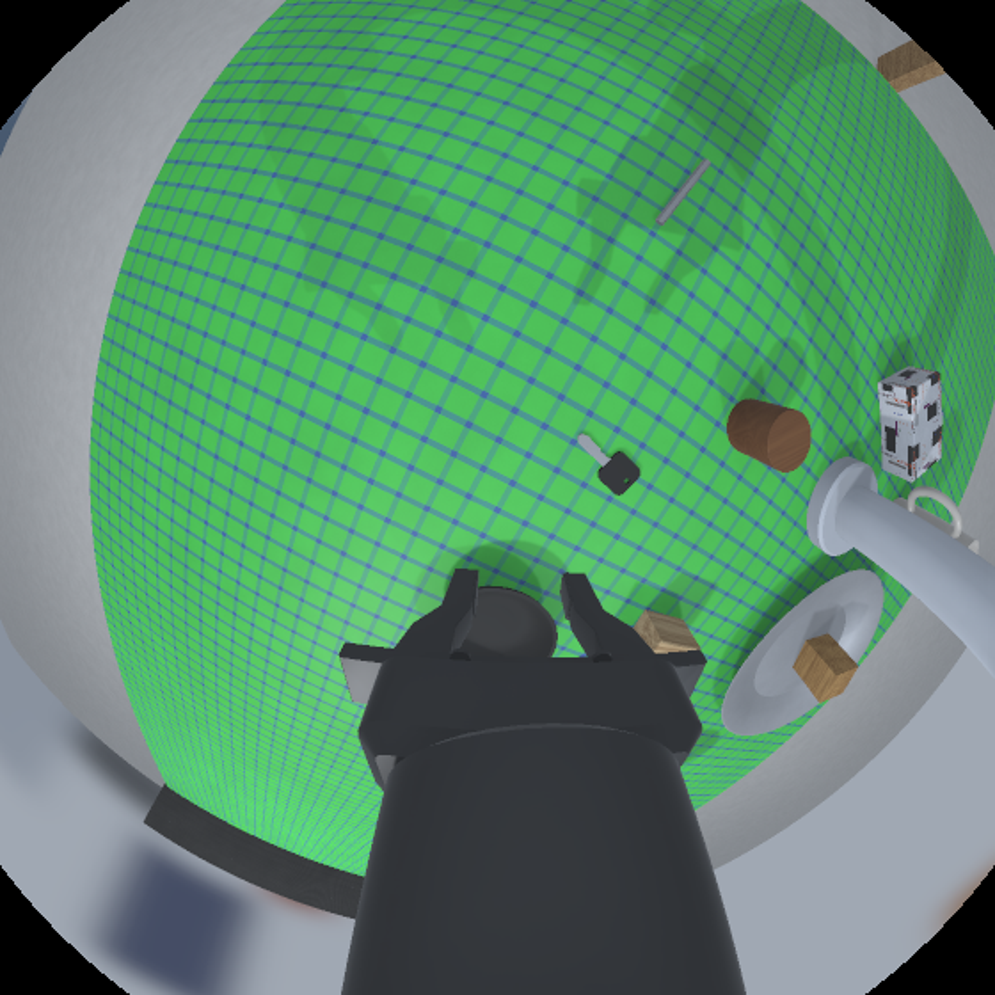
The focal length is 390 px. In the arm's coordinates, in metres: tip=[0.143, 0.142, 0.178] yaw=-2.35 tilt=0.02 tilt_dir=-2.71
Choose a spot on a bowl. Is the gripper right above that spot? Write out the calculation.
Bowl: pixel (510, 626)
Going straight down, the gripper lands at: (510, 484)
Offset right in the image ≈ 0.007 m
Offset up in the image ≈ -0.114 m
Image right, in the arm's axes = (cos(yaw), sin(yaw)) = (cos(-2.35), sin(-2.35)) = (-0.703, -0.711)
Image up, in the arm's axes = (-sin(yaw), cos(yaw)) = (0.711, -0.703)
Move = offset right × image right + offset up × image up = 0.007 × (-0.703, -0.711) + (-0.114) × (0.711, -0.703) = (-0.086, 0.075) m
New position = tip + move = (0.143, 0.142) + (-0.086, 0.075) = (0.057, 0.217) m
Distance to move = √((-0.086)² + 0.075²) = 0.114 m
Lined up (within 0.02 m)? 0.114 ≥ 0.02, so no
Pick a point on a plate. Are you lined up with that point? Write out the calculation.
Plate: pixel (773, 670)
Going straight down, the gripper lands at: (510, 484)
Offset right in the image ≈ 0.309 m
Offset up in the image ≈ -0.201 m
Image right, in the arm's axes = (cos(yaw), sin(yaw)) = (cos(-2.35), sin(-2.35)) = (-0.703, -0.711)
Image up, in the arm's axes = (-sin(yaw), cos(yaw)) = (0.711, -0.703)
Move = offset right × image right + offset up × image up = 0.309 × (-0.703, -0.711) + (-0.201) × (0.711, -0.703) = (-0.360, -0.078) m
New position = tip + move = (0.143, 0.142) + (-0.360, -0.078) = (-0.217, 0.064) m
Distance to move = √((-0.360)² + (-0.078)²) = 0.368 m
Lined up (within 0.02 m)? 0.368 ≥ 0.02, so no
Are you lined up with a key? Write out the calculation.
Key: pixel (612, 466)
Going straight down, the gripper lands at: (510, 484)
Offset right in the image ≈ 0.066 m
Offset up in the image ≈ 0.016 m
Image right, in the arm's axes = (cos(yaw), sin(yaw)) = (cos(-2.35), sin(-2.35)) = (-0.703, -0.711)
Image up, in the arm's axes = (-sin(yaw), cos(yaw)) = (0.711, -0.703)
Move = offset right × image right + offset up × image up = 0.066 × (-0.703, -0.711) + 0.016 × (0.711, -0.703) = (-0.035, -0.058) m
New position = tip + move = (0.143, 0.142) + (-0.035, -0.058) = (0.108, 0.084) m
Distance to move = √((-0.035)² + (-0.058)²) = 0.068 m
Lined up (within 0.02 m)? 0.068 ≥ 0.02, so no
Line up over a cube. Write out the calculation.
Cube: pixel (665, 633)
Going straight down, the gripper lands at: (510, 484)
Offset right in the image ≈ 0.124 m
Offset up in the image ≈ -0.103 m
Image right, in the arm's axes = (cos(yaw), sin(yaw)) = (cos(-2.35), sin(-2.35)) = (-0.703, -0.711)
Image up, in the arm's axes = (-sin(yaw), cos(yaw)) = (0.711, -0.703)
Move = offset right × image right + offset up × image up = 0.124 × (-0.703, -0.711) + (-0.103) × (0.711, -0.703) = (-0.160, -0.016) m
New position = tip + move = (0.143, 0.142) + (-0.160, -0.016) = (-0.017, 0.126) m
Distance to move = √((-0.160)² + (-0.016)²) = 0.161 m
Lined up already (within 0.02 m)? 0.161 ≥ 0.02, so no
